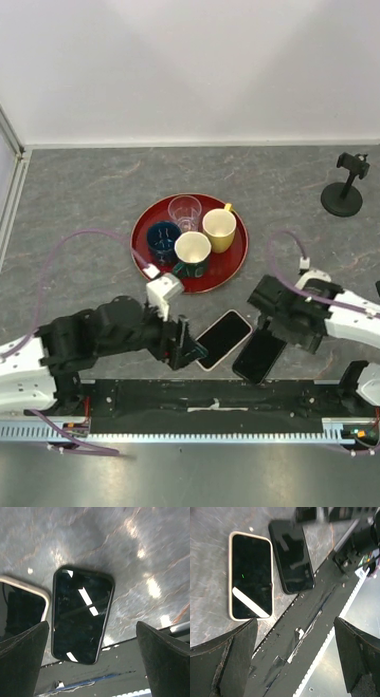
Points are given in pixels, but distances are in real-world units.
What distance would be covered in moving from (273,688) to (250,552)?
246 mm

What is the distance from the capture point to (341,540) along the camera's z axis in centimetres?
39.3

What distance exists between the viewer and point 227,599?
263 mm

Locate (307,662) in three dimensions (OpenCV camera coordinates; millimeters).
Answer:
(45, 124, 314)

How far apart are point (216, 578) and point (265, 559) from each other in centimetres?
8.9

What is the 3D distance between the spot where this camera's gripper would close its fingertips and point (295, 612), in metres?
0.167

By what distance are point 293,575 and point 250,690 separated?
220 mm

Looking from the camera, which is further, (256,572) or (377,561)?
(377,561)

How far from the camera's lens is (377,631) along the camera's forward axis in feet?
1.385

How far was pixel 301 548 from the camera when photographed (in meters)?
0.326

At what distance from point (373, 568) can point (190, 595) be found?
0.462 metres

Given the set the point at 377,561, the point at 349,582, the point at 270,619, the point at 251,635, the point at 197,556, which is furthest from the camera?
the point at 377,561

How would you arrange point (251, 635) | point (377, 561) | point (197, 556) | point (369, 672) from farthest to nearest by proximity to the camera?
point (377, 561)
point (197, 556)
point (251, 635)
point (369, 672)

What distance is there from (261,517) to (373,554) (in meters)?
0.347

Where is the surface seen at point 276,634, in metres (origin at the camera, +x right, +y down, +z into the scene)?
(-0.016, 0.061, 0.294)

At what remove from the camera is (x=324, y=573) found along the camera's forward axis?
358 mm

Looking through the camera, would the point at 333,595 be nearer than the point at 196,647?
No

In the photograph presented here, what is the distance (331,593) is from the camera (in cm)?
36.0

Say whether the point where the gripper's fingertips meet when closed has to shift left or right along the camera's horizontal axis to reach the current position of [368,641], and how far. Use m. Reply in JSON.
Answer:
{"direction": "right", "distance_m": 0.037}

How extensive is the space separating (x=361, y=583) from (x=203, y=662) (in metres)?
0.428

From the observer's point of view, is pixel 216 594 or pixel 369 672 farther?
pixel 216 594

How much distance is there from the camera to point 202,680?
0.067 meters

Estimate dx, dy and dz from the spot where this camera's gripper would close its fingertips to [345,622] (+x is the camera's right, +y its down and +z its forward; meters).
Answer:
(0.038, -0.002, -0.027)

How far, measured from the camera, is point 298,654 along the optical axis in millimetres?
308

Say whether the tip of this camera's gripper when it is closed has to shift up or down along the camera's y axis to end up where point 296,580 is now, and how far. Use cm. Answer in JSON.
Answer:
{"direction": "up", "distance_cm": 6.2}

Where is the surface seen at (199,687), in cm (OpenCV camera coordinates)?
(-3.6, 3.6, 6.8)

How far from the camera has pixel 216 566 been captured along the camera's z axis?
0.261 metres
